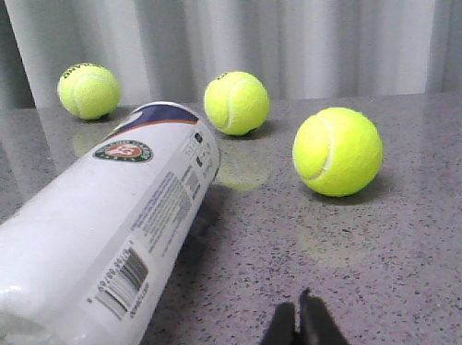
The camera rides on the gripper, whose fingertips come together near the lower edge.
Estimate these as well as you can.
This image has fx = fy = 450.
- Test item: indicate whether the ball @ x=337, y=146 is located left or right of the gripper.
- right
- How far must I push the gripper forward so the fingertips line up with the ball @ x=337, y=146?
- 212 mm
